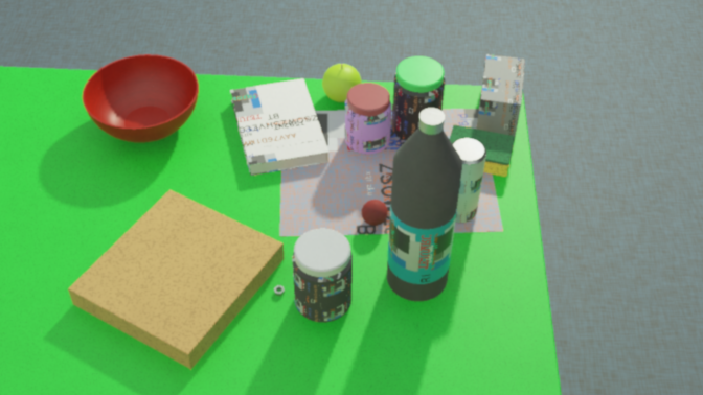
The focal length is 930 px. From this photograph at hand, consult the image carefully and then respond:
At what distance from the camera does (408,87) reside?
144.7 cm

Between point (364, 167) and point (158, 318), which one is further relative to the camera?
point (364, 167)

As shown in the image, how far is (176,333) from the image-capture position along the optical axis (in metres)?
1.229

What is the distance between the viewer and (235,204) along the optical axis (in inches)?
56.46

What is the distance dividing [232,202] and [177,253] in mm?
150

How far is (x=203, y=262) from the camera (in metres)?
1.310

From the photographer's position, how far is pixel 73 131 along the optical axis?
1542 mm

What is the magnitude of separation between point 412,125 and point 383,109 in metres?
0.073

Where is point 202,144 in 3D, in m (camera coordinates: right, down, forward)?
(-0.243, -0.086, 1.523)

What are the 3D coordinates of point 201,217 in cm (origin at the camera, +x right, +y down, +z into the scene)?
(-21.9, 3.0, 136.7)

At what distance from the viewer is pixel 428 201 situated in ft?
3.799

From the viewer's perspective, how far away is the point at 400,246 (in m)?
1.240

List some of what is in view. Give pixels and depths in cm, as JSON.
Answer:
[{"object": "book", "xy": [278, 126], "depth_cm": 151.8}, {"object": "jar", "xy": [367, 118], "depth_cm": 145.0}, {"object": "ball", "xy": [375, 212], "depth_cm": 137.7}, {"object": "can", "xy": [470, 178], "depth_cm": 133.4}]

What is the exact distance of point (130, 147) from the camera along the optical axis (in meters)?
1.517

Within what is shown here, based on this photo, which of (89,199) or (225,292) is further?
(89,199)

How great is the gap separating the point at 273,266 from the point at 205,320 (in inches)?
5.50

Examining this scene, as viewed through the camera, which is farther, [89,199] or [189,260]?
[89,199]

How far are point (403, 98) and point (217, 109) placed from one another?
33.1cm
